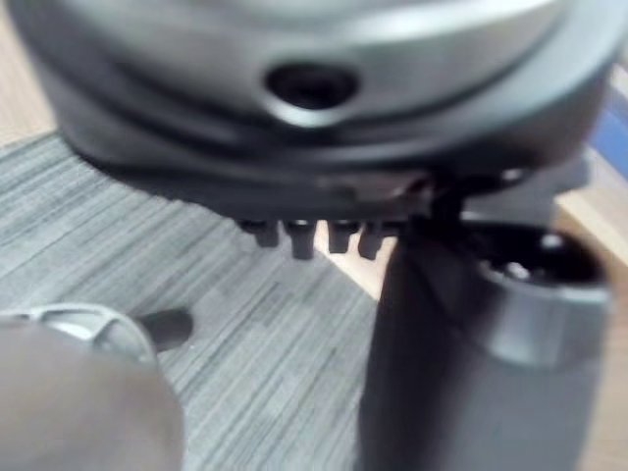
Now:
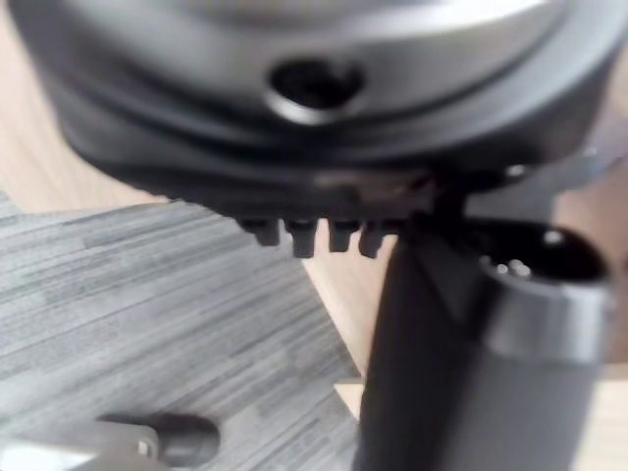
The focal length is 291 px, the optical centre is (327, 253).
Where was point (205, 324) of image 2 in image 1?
[139, 236]
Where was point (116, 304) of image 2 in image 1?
[40, 242]
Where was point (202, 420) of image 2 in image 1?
[170, 312]
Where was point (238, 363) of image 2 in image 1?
[186, 260]
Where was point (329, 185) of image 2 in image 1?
on the gripper
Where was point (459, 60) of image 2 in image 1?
moved
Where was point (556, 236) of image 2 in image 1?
on the gripper
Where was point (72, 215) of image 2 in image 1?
out of view
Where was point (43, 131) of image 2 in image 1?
out of view
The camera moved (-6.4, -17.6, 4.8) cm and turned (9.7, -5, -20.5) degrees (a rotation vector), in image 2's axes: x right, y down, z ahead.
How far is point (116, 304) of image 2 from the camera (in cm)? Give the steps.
Match in image 1: (40, 242)
Lens distortion: small
With the camera's turn undone = (40, 242) rotated by (-9.7, 5, 20.5) degrees = (102, 203)
Parallax in y = 203 − 304 = -101 px
Pixels from centre = 203 − 253 = -50 px
Depth = (focal length × move down − pixels from centre × move ahead) ÷ parallax = (291 × (-17.6) − (-50) × 4.8) ÷ (-101) = (-5121.6 − (-240)) ÷ (-101) = -4881.6 ÷ (-101) = 48.3 cm
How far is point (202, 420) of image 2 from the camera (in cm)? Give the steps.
Match in image 1: (170, 312)
Lens distortion: small
With the camera's turn undone = (170, 312) rotated by (-9.7, 5, 20.5) degrees = (178, 306)
Parallax in y = 306 − 420 = -114 px
Pixels from centre = 306 − 253 = 53 px
Depth = (focal length × move down − pixels from centre × move ahead) ÷ parallax = (291 × (-17.6) − 53 × 4.8) ÷ (-114) = (-5121.6 − 254.4) ÷ (-114) = -5376 ÷ (-114) = 47.2 cm
